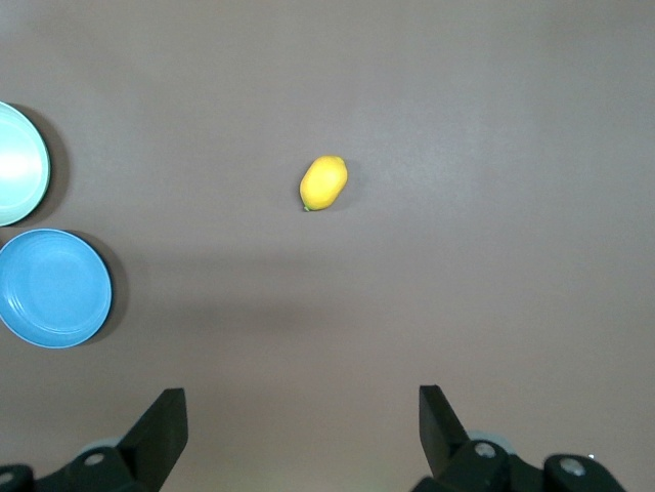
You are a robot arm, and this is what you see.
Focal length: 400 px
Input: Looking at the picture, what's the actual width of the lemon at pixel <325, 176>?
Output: 58 mm
